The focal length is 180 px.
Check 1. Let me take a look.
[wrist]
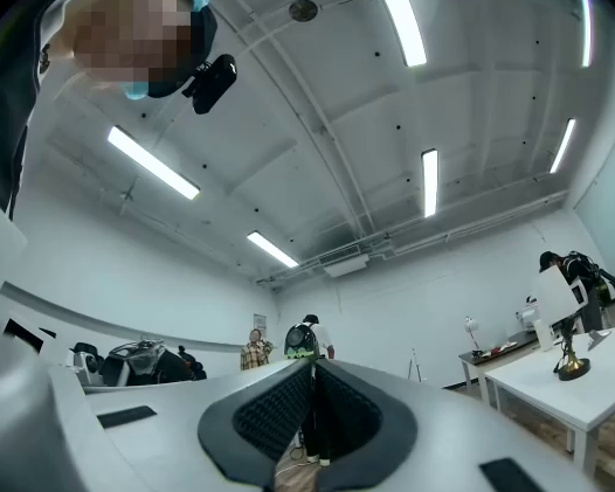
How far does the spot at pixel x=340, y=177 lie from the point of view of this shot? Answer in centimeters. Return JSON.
{"result_cm": 280}

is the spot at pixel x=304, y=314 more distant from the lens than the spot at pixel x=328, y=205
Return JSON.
{"result": true}

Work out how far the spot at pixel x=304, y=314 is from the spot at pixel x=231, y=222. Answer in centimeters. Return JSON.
{"result_cm": 271}

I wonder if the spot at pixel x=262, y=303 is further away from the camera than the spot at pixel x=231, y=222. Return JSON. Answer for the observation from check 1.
{"result": true}

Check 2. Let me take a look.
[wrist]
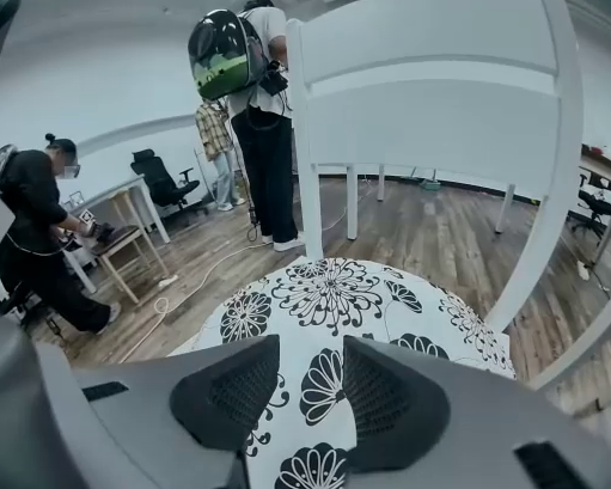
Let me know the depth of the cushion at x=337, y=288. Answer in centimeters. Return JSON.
{"result_cm": 25}

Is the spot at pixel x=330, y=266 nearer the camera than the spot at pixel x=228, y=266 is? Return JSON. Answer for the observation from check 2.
{"result": true}

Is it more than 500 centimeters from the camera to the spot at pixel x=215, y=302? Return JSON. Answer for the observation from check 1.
{"result": false}

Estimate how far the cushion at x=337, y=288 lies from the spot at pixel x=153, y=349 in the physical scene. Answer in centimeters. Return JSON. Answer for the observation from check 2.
{"result_cm": 97}

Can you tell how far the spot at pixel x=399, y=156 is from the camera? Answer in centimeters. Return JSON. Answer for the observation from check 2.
{"result_cm": 18}

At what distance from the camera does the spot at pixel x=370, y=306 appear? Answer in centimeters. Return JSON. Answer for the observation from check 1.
{"result_cm": 349}

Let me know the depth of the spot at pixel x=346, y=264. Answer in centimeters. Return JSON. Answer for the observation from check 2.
{"result_cm": 30}

